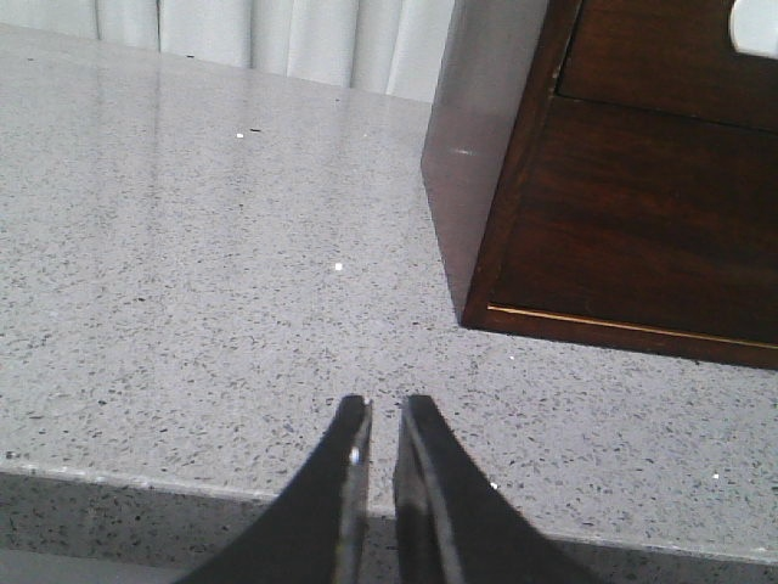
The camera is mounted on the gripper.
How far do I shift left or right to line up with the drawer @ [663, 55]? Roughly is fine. 11 cm right
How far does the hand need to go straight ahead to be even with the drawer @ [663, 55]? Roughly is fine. 15 cm
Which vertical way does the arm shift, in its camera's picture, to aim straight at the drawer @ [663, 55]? up
